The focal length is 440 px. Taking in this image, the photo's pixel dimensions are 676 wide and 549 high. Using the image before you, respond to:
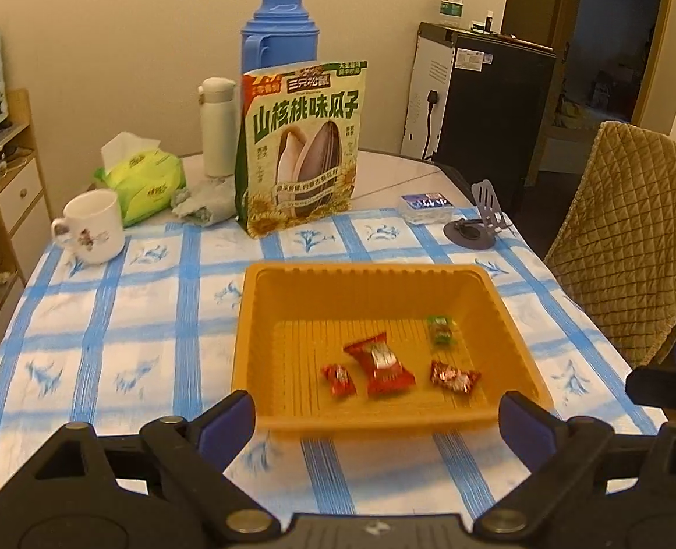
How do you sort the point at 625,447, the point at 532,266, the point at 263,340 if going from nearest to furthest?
the point at 625,447, the point at 263,340, the point at 532,266

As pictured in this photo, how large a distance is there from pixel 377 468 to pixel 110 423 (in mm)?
259

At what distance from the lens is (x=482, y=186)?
2.097 ft

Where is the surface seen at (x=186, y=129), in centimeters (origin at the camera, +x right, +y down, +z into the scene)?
(-47.1, -44.5, 123.0)

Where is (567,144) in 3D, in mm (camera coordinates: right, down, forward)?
(1809, -1065, 3007)

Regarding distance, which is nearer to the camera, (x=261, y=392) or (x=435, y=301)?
(x=261, y=392)

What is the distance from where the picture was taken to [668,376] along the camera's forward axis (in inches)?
6.11

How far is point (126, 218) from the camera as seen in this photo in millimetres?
634

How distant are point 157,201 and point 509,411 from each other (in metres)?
0.670

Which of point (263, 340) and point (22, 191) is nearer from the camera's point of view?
point (263, 340)

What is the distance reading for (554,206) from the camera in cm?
268.1

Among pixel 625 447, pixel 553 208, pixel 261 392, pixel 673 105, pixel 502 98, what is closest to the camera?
pixel 625 447

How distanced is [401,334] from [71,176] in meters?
1.283

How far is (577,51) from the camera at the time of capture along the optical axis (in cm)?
332.3

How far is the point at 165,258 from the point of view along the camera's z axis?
1.910 ft

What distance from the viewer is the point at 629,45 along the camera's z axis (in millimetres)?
3323

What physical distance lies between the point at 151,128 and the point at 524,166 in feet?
3.650

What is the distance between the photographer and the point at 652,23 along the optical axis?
3170 millimetres

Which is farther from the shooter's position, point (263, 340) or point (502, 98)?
point (502, 98)

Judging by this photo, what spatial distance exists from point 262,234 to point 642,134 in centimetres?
83.0

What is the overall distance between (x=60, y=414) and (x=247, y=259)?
325 mm

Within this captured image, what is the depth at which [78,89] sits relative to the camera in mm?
1070

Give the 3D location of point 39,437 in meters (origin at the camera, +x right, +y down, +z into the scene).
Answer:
(-0.303, 0.157, 0.336)
